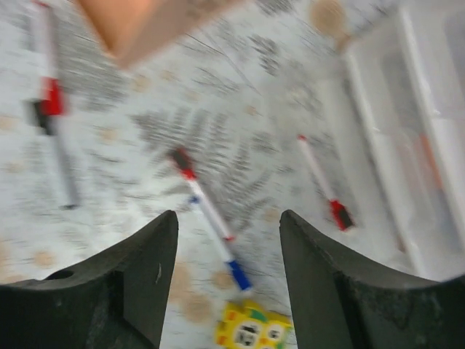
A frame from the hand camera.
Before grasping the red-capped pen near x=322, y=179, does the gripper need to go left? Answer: Nope.
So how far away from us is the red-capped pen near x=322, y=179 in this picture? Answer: 31.1 cm.
